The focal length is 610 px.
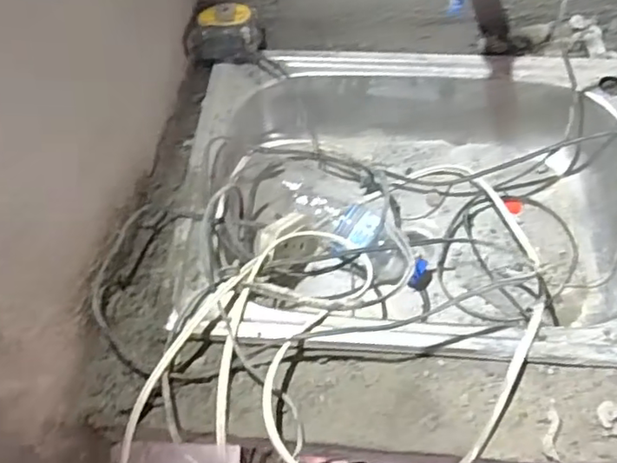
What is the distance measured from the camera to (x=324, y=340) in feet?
1.892

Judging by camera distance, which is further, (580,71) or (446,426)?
(580,71)

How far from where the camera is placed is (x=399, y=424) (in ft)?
1.771

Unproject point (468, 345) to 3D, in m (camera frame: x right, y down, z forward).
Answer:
(0.150, 0.107, 0.567)

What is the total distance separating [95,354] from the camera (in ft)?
1.828

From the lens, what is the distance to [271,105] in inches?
29.89

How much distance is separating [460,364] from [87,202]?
36.5 cm

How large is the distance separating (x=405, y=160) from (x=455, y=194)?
0.092m

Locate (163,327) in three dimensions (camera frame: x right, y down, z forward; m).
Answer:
(-0.139, 0.091, 0.579)

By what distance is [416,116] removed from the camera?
822 millimetres

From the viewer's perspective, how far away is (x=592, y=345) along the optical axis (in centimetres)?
54.8

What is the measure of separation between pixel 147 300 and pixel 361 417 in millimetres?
235

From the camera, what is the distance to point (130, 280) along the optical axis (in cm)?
60.8

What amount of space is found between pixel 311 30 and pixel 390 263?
322mm

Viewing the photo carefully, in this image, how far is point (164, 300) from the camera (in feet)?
1.963

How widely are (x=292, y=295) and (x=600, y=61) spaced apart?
1.602 feet

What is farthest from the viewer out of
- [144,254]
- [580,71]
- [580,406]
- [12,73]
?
[580,71]

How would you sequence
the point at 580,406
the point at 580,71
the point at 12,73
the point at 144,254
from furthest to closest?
1. the point at 580,71
2. the point at 144,254
3. the point at 580,406
4. the point at 12,73

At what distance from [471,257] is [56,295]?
0.492 meters

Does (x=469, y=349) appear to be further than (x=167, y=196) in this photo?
No

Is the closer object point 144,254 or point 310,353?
point 310,353

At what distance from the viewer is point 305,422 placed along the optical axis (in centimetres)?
54.6

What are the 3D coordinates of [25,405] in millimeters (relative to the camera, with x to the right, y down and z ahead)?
(-214, 131, 458)
